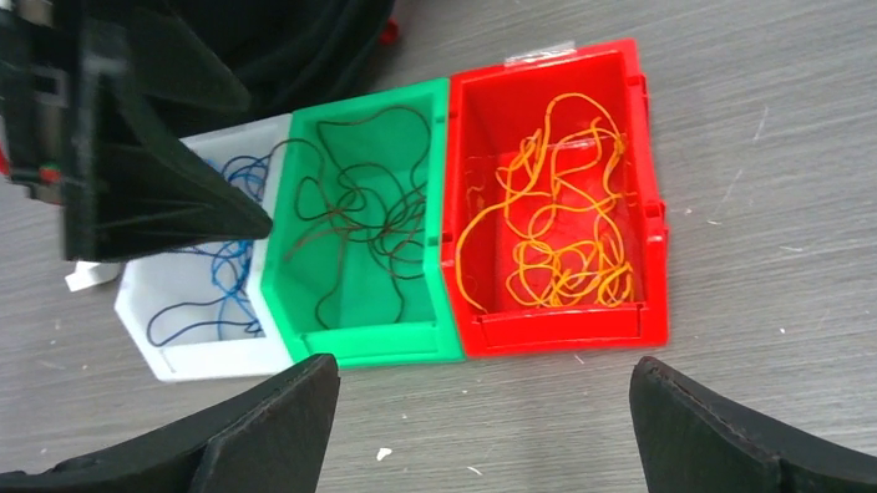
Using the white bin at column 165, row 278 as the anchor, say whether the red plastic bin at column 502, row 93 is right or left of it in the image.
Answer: right
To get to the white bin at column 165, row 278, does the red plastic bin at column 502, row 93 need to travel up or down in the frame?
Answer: down
